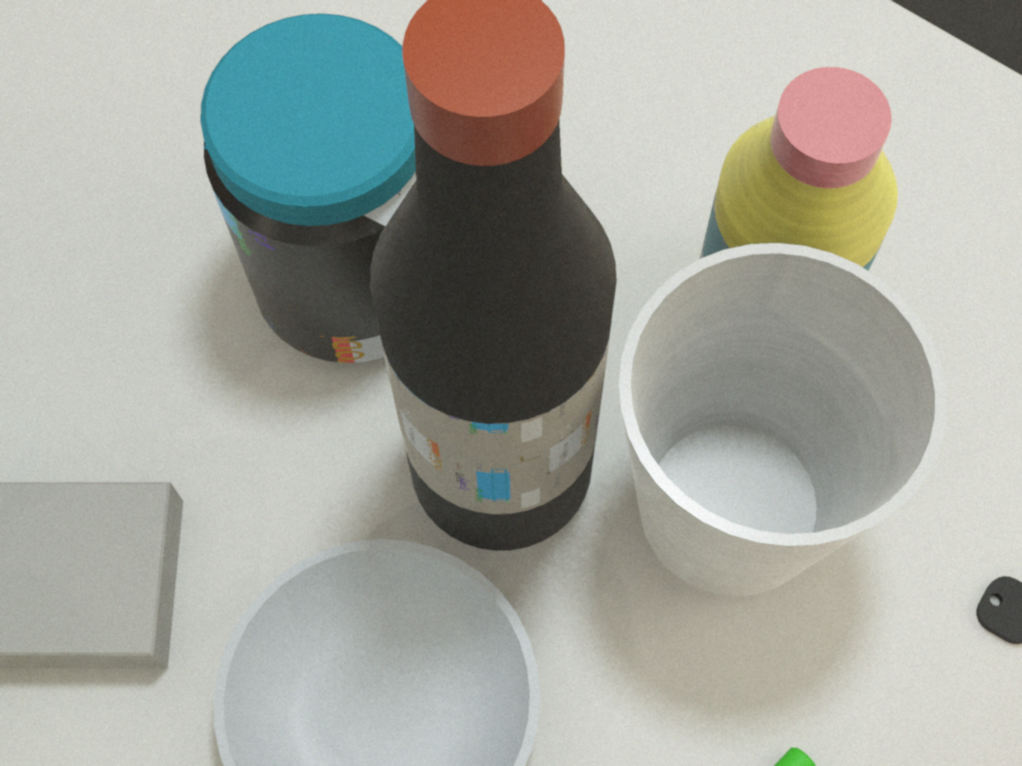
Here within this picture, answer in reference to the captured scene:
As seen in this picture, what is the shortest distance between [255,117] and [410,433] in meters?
0.098

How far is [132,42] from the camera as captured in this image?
54.7 cm

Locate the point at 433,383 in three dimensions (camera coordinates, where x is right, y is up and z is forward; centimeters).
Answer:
(-1.8, 0.0, 35.0)

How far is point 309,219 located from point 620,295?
139mm

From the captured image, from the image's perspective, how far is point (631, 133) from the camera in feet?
1.740

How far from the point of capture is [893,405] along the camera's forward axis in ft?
1.338

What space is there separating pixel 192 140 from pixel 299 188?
0.493 ft

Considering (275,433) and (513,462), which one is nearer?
(513,462)

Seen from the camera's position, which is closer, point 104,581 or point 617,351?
point 104,581

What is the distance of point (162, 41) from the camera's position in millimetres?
547

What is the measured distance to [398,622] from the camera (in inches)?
18.02

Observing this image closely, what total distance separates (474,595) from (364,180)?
0.439 feet

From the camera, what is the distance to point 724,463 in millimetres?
477

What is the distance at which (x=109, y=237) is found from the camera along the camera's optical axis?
0.516m

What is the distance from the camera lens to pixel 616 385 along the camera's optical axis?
1.616ft

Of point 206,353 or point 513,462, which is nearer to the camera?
point 513,462

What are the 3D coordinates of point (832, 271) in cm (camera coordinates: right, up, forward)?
(8.8, 3.0, 39.8)
